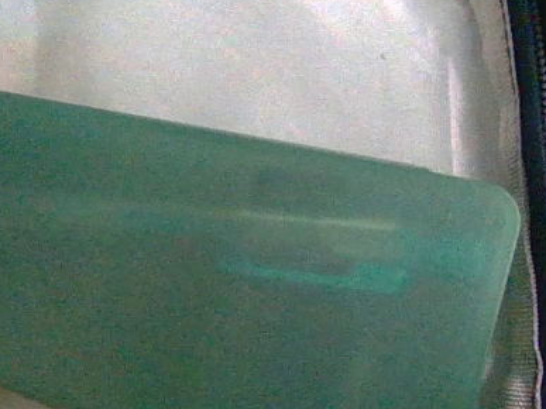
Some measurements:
(1) Of the two, point 298,110 and the flat green pencil case seen at 185,322, which one is farther back?
a) point 298,110 b) the flat green pencil case seen at 185,322
Solution: a
(2) Which is farther out, point 232,206 or point 352,33?
a) point 352,33 b) point 232,206
Solution: a
(3) Which sits in front relative to the camera, point 421,339 or point 62,239?
a) point 421,339 b) point 62,239
Solution: a
